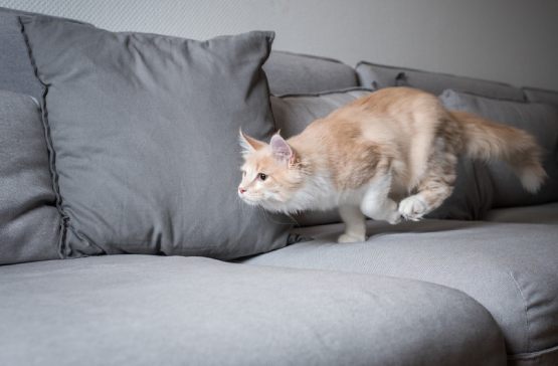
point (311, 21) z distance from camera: 2.71m
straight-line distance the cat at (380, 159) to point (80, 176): 0.65m
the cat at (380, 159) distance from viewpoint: 1.83m
